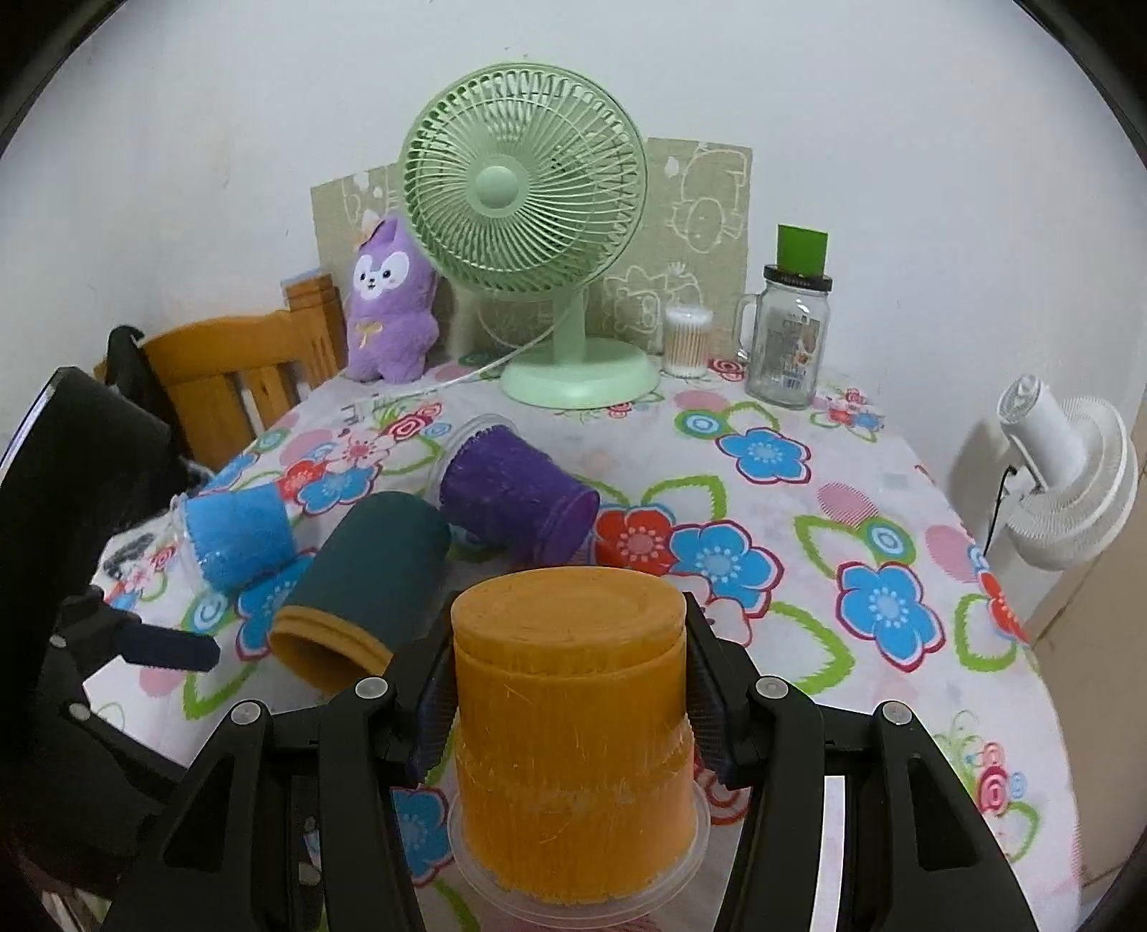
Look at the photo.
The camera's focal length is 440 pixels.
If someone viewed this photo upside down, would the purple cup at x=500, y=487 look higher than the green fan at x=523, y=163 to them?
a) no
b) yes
b
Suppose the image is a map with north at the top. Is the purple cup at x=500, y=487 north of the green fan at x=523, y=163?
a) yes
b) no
b
